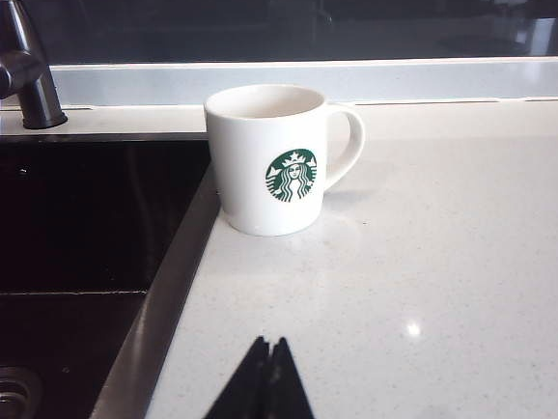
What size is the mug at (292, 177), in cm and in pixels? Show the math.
Actual size ≈ 11.5 cm
Endpoints: (278, 85), (301, 229)
Apparent size = √((301 − 278)² + (229 − 85)²) = 146 px
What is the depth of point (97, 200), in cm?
38.9
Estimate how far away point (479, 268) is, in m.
0.282
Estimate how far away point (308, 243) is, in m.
0.309
